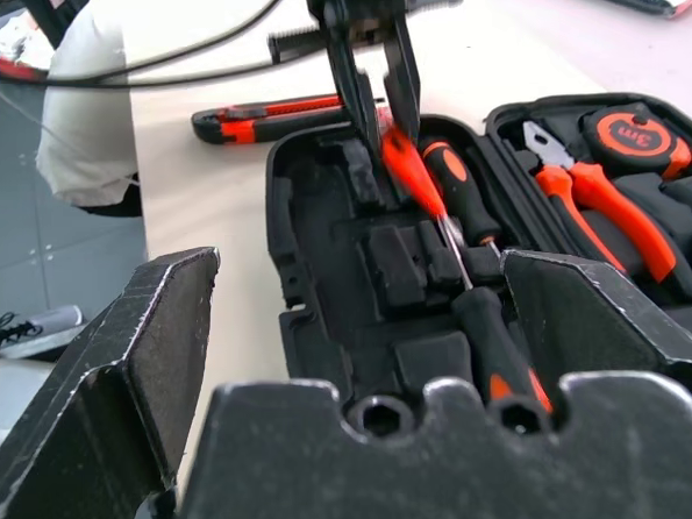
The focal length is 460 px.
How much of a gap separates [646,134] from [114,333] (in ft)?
1.145

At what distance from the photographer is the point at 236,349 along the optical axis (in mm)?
233

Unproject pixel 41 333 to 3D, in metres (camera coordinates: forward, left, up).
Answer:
(1.000, 0.676, -0.164)

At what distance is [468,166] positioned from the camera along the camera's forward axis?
298mm

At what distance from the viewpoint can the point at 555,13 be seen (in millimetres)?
490

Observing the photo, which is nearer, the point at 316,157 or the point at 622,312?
the point at 622,312

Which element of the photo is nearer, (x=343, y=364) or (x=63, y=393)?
(x=63, y=393)

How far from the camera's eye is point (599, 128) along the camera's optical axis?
31.1cm

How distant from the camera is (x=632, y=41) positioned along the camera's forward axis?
1.483ft

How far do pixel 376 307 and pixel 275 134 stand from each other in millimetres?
166

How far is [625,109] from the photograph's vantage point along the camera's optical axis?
32.4 cm

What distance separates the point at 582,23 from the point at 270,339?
0.467m

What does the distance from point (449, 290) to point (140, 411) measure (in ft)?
0.637

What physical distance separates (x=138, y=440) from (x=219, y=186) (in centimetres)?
26.3

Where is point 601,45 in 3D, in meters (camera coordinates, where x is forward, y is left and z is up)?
(0.444, -0.246, 0.206)

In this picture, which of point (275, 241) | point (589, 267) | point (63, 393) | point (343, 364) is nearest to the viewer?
point (63, 393)

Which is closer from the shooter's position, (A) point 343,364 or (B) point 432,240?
(A) point 343,364

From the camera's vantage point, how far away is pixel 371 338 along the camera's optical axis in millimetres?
228

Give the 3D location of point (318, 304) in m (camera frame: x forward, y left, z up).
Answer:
(0.222, 0.013, -0.021)

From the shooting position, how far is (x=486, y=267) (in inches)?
9.55

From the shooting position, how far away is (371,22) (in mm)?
248

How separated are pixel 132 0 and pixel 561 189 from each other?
503mm

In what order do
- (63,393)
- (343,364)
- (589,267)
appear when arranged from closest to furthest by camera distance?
(63,393) < (589,267) < (343,364)
